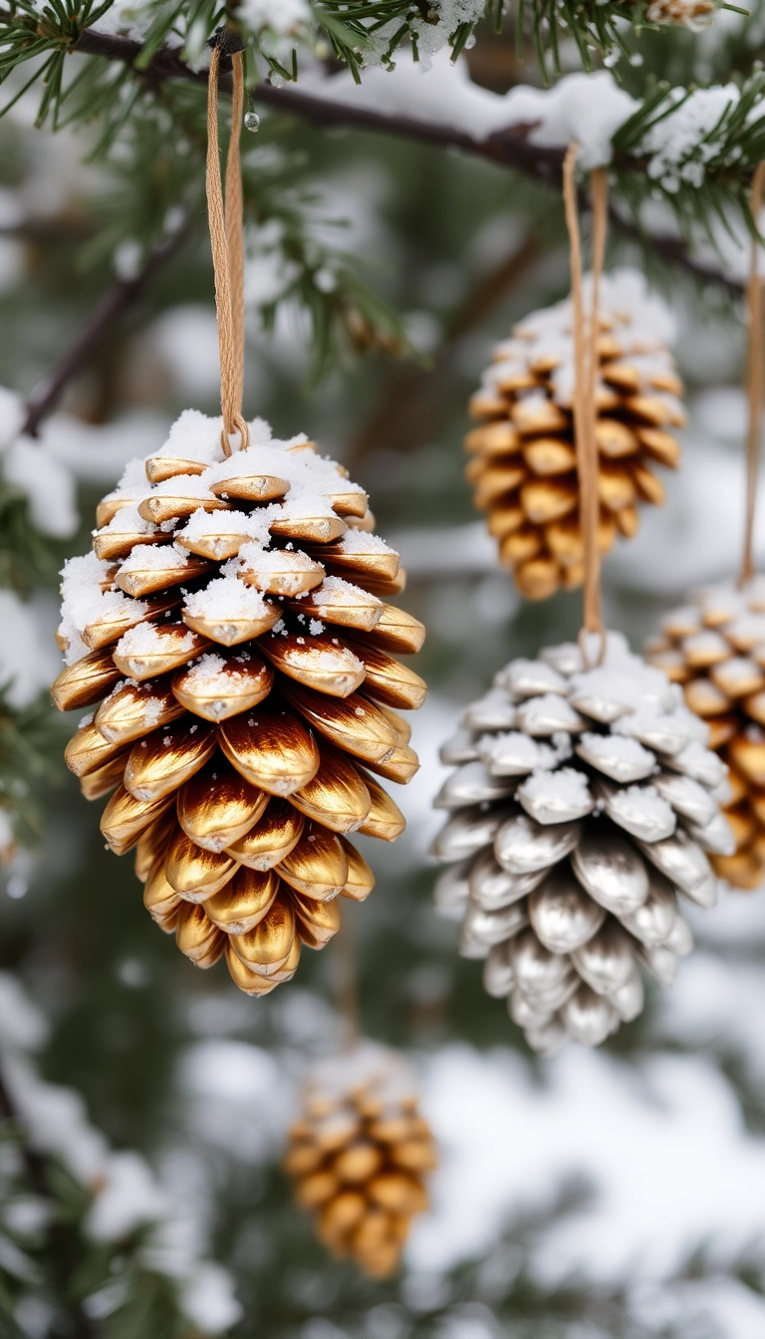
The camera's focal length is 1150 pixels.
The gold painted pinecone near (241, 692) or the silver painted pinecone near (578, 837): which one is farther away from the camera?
the silver painted pinecone
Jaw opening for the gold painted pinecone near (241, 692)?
approx. 48mm
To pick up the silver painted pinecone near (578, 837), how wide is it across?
approx. 45mm
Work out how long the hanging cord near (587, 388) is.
approx. 87mm
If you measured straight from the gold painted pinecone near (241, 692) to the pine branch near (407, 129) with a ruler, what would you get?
approx. 122mm
